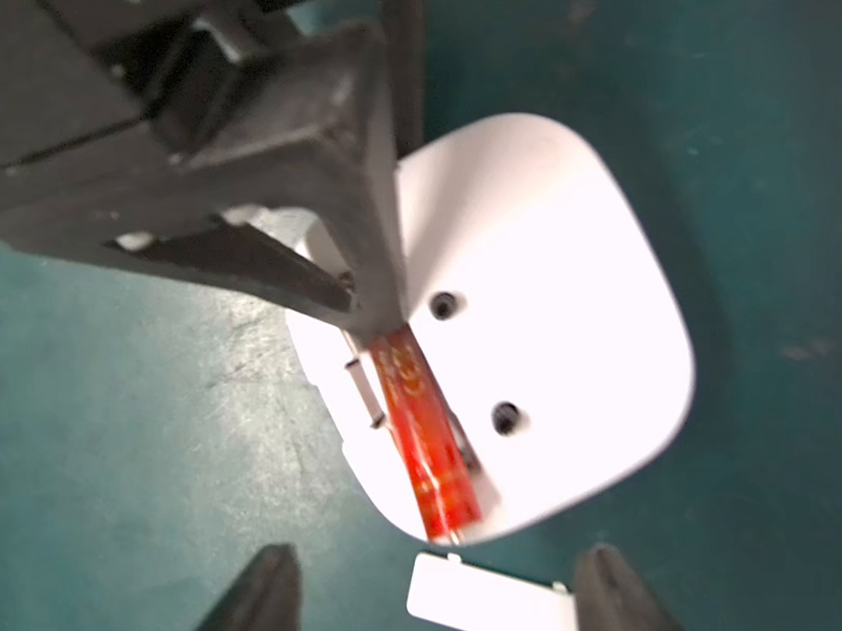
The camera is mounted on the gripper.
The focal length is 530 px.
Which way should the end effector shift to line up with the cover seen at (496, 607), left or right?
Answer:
right
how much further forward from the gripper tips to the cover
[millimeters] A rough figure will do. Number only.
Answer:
49
